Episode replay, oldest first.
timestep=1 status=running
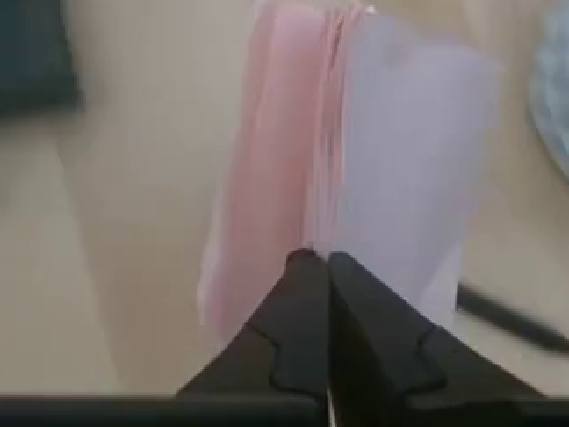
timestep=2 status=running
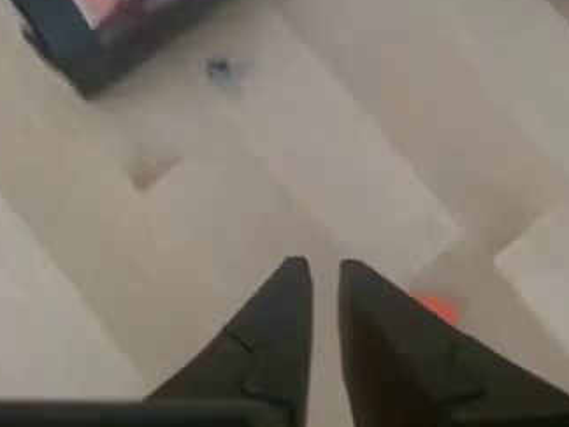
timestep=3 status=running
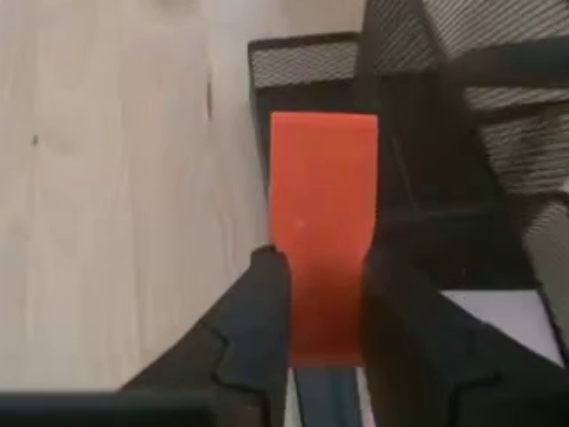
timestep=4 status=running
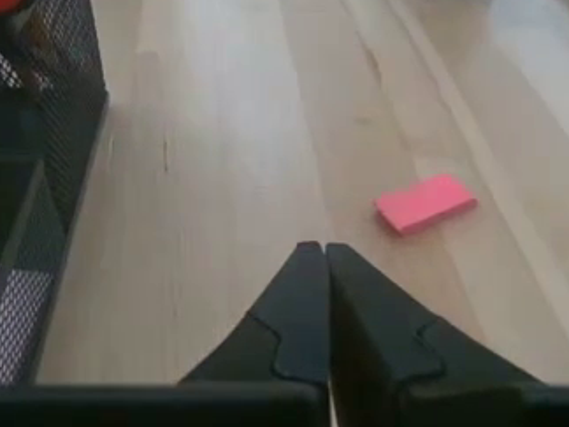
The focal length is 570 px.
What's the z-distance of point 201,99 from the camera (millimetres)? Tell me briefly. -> Roughly 313 mm.
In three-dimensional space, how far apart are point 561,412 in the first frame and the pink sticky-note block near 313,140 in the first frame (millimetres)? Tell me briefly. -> Best guess: 95 mm.
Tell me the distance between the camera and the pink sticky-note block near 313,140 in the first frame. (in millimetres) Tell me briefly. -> Close to 127 mm.
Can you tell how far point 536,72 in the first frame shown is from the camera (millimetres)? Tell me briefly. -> Around 258 mm.
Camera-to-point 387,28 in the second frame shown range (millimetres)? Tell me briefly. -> Looks like 243 mm.
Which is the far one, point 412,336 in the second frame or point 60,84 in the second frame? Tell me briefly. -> Point 60,84 in the second frame, I'd say.
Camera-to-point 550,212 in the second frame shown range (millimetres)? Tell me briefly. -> Maybe 238 mm.
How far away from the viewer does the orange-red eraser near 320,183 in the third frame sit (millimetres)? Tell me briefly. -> Approximately 100 mm.
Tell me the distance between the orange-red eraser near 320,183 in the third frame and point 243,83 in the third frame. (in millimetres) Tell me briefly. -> Somewhere around 205 mm.
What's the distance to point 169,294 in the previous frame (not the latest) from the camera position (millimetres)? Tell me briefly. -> Maybe 237 mm.
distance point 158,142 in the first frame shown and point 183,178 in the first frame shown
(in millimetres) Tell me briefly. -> Somewhere around 18 mm.
